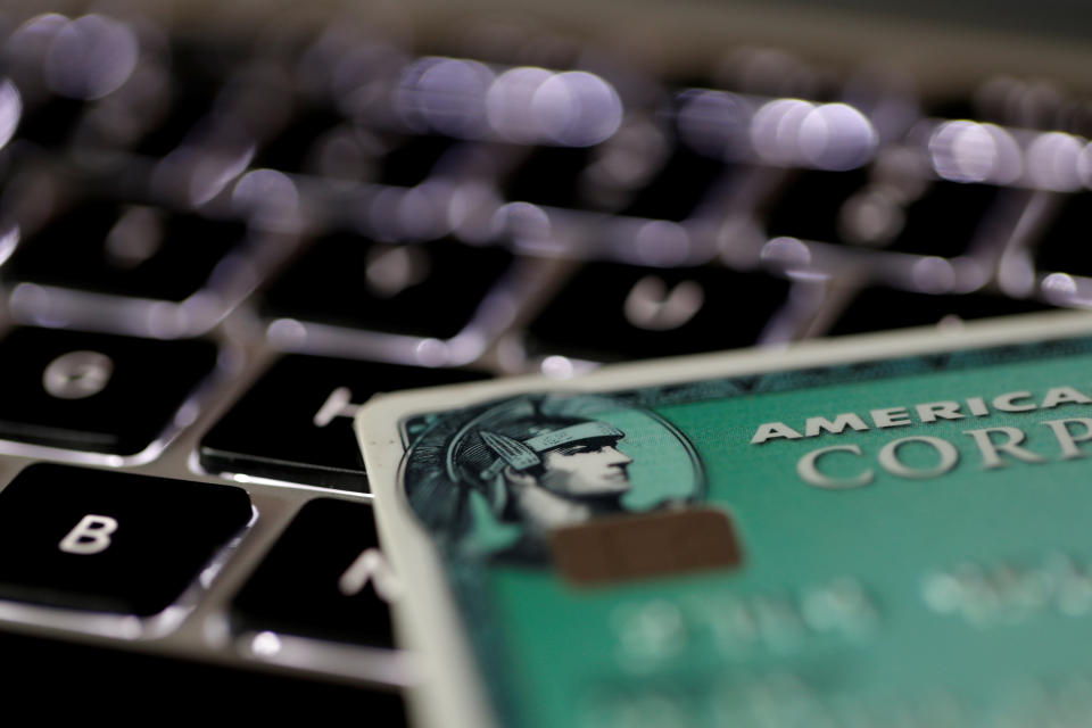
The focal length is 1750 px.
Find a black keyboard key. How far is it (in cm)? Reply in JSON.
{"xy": [308, 419], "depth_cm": 10.4}
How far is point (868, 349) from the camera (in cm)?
10.6
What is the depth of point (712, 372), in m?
0.104
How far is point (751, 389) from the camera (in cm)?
10.2
